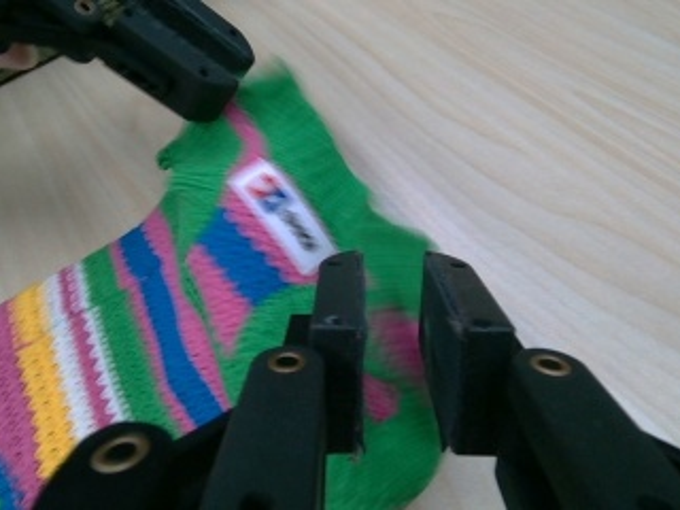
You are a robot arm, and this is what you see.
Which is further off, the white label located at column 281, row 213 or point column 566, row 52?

point column 566, row 52

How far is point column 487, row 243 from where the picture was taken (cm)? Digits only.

18.8

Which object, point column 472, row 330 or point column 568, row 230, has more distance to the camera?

point column 568, row 230

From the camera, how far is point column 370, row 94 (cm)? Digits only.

24.1

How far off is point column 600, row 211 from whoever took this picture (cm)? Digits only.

18.6

